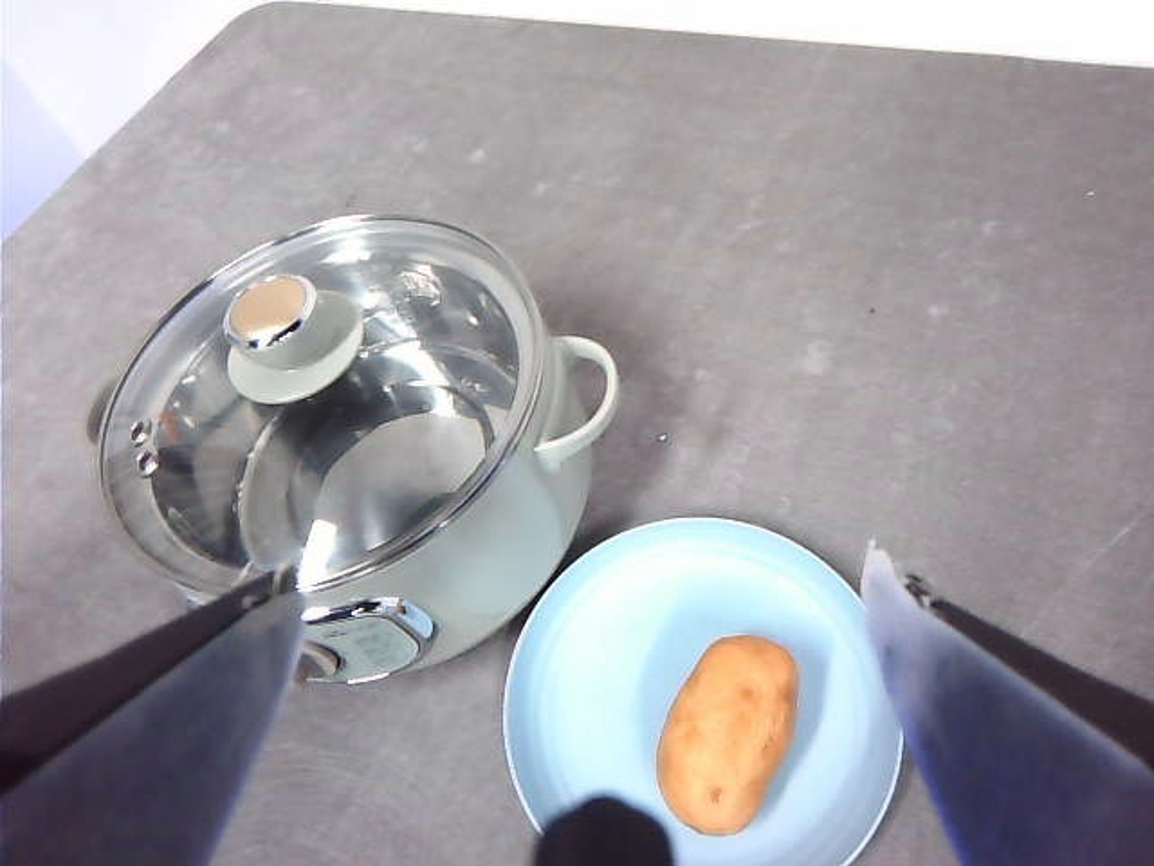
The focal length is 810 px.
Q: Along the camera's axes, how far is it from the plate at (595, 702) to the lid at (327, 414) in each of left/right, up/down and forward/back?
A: Left by 17.4 cm, up by 15.8 cm, forward by 8.7 cm
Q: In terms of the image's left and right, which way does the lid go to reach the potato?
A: Right
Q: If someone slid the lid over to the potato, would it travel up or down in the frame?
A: Down
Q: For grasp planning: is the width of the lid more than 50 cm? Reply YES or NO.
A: NO
